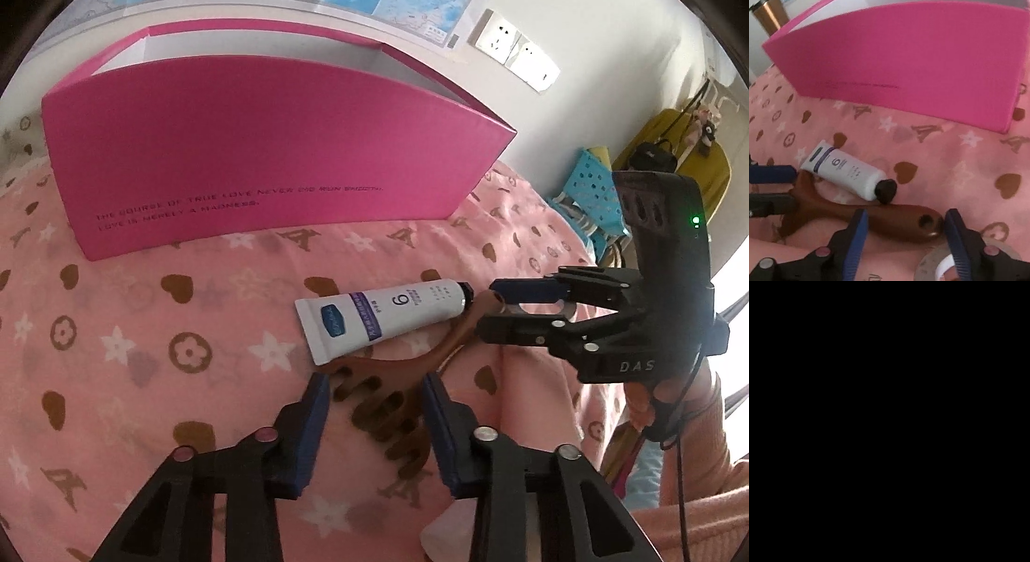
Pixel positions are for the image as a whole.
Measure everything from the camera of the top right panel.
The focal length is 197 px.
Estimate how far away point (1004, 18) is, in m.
0.068
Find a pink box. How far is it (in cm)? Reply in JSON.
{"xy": [912, 59], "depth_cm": 12.4}
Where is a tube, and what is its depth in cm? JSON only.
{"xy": [846, 173], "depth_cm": 14.0}
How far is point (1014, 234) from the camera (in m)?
0.109
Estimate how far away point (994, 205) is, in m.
0.120
